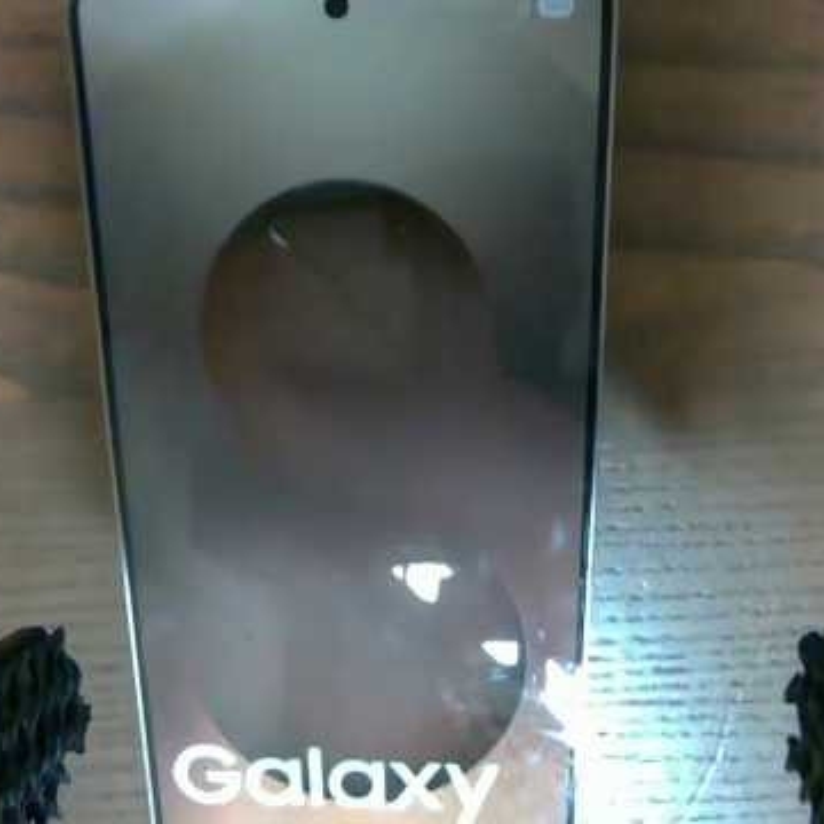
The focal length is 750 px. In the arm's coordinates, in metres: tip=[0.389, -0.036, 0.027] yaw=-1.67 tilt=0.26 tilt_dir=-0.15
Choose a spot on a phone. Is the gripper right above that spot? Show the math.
Phone: at (346, 147)
Spot straight below the gripper: (440, 579)
Offset right in the picture ≈ -0.015 m
Offset up in the picture ≈ 0.069 m
Picture right, in the arm's axes = (cos(yaw), sin(yaw)) = (cos(-1.67), sin(-1.67)) = (-0.099, -0.995)
Picture up, in the arm's axes = (-sin(yaw), cos(yaw)) = (0.995, -0.099)
Move = offset right * picture right + offset up * picture up = -0.015 * (-0.099, -0.995) + 0.069 * (0.995, -0.099) = (0.070, 0.008) m
New position = tip + move = (0.389, -0.036) + (0.070, 0.008) = (0.459, -0.028) m
Distance to move = sqrt(0.070^2 + 0.008^2) = 0.070 m
Lined up (within 0.02 m)? 0.070 >= 0.02, so no
